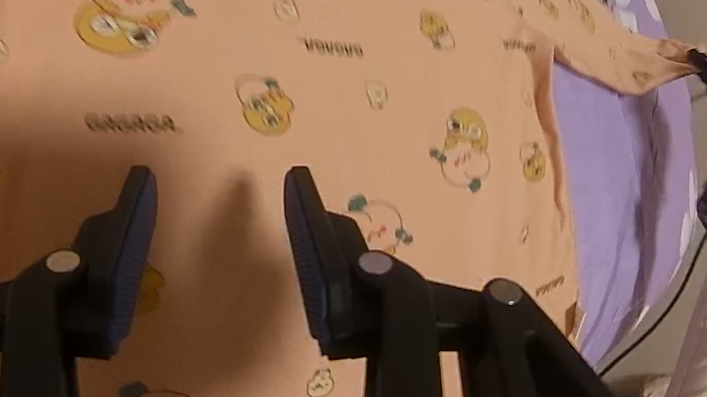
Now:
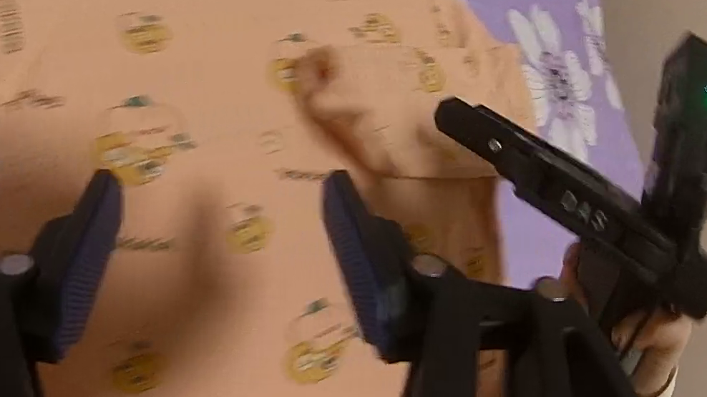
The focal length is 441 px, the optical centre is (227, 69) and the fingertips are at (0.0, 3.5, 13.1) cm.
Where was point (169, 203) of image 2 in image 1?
[168, 77]
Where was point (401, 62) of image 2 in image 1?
out of view
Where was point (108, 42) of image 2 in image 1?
out of view
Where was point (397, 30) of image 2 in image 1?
out of view
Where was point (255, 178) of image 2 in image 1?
[271, 49]
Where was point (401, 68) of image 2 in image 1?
out of view
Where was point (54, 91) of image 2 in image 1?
out of view
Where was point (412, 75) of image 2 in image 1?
out of view
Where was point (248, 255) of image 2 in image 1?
[269, 137]
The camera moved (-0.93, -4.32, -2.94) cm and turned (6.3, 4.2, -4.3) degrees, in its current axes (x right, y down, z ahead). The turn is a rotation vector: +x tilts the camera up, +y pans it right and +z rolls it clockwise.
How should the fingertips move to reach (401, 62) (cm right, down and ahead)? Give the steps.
Match in image 1: out of view, so can't triangulate
Depth by eye ≈ 30.1 cm
Right of the camera ≈ 12.5 cm
Down from the camera ≈ -0.5 cm
Offset = (right, down, depth) − fingertips = (12.5, -0.5, 30.1) − (0.0, 3.5, 13.1) = (12.5, -4.0, 17.0) cm
If I closed now, would that point be between the fingertips? no
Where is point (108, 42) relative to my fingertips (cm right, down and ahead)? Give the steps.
Match in image 1: out of view, so can't triangulate
Depth by eye ≈ 21.9 cm
Right of the camera ≈ -6.1 cm
Down from the camera ≈ -1.4 cm
Offset = (right, down, depth) − fingertips = (-6.1, -1.4, 21.9) − (0.0, 3.5, 13.1) = (-6.1, -4.9, 8.8) cm
If I closed now, would that point be between the fingertips? no
